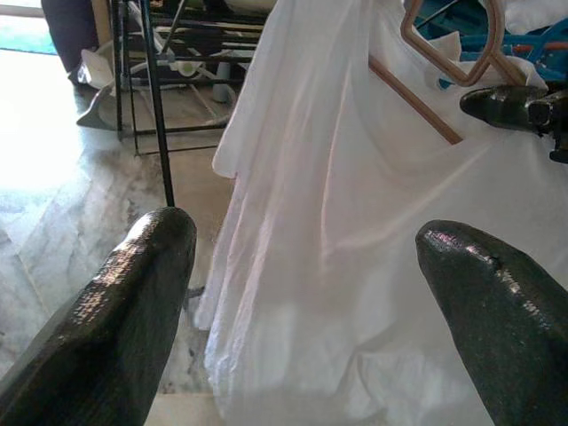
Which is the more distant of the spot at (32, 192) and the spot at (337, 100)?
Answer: spot at (32, 192)
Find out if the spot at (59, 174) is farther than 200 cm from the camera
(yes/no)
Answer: no
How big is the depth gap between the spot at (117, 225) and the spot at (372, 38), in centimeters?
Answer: 69.0
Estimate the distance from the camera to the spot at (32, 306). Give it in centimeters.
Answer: 79.3
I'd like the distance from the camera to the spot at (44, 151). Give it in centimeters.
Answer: 119.1
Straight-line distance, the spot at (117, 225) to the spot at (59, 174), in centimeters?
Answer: 30.5
